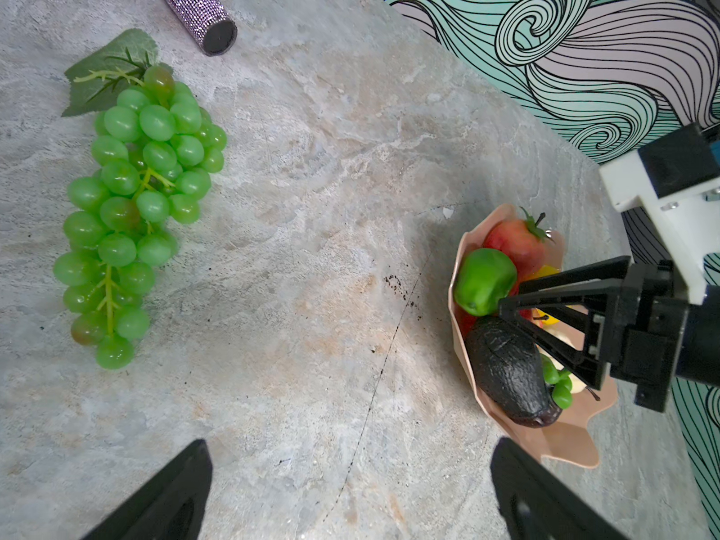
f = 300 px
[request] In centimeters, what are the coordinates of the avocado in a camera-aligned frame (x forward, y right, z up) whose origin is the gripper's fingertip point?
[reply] [15.2, 12.4, -0.6]
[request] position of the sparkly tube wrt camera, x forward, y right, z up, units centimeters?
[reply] [26.7, -12.3, 19.6]
